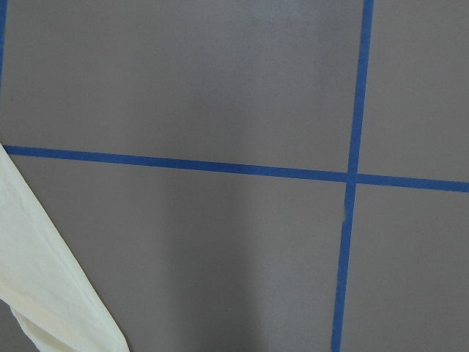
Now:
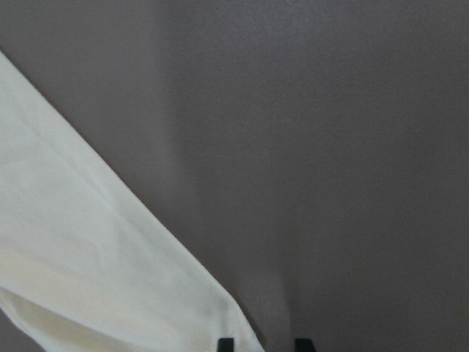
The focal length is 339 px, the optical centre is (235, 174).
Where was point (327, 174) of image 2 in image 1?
[173, 291]
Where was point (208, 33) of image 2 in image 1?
[135, 223]
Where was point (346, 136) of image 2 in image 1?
[183, 277]
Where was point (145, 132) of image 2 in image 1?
[101, 257]
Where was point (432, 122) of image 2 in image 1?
[216, 279]
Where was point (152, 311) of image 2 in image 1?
[88, 336]
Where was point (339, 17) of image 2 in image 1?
[188, 230]
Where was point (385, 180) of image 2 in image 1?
[195, 298]
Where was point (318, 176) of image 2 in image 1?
[169, 291]
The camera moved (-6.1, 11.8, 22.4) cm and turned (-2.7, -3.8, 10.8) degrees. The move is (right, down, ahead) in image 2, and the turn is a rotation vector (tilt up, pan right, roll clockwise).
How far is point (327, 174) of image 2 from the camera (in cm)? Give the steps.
Same point in image 1: (173, 291)
Lens distortion: small
Without the rotation = (173, 291) rotated by (2.7, 3.8, -10.8) degrees = (218, 280)
Shift in x = 218 - 327 = -109 px
Pixels from centre = 218 - 235 = -17 px
Depth = (focal length * move right - pixels from centre * move ahead) / shift = (339 * (-6.1) - (-17) * 22.4) / (-109) = (-2067.9 - (-380.8)) / (-109) = -1687.1 / (-109) = 15.5 cm
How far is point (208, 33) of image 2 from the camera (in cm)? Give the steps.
Same point in image 1: (135, 223)
Lens distortion: small
Without the rotation = (135, 223) rotated by (2.7, 3.8, -10.8) degrees = (169, 222)
Shift in y = 222 - 33 = 189 px
Pixels from centre = 222 - 174 = 48 px
Depth = (focal length * move down - pixels from centre * move ahead) / shift = (339 * 11.8 - 48 * 22.4) / 189 = (4000.2 - 1075.2) / 189 = 2925 / 189 = 15.5 cm
